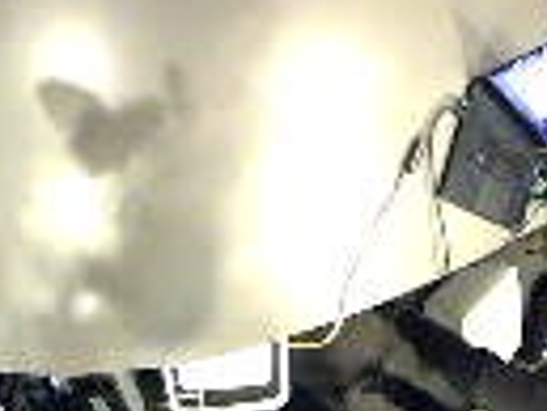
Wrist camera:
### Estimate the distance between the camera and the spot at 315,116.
about 40.7 cm

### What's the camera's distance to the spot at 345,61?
about 40.5 cm

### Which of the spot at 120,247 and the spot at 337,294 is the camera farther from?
the spot at 337,294

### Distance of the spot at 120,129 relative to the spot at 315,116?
about 23.2 cm

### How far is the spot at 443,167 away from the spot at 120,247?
about 50.0 cm

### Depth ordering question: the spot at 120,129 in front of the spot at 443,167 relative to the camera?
yep

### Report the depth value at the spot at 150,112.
about 34.2 cm

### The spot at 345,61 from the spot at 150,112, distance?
about 25.9 cm

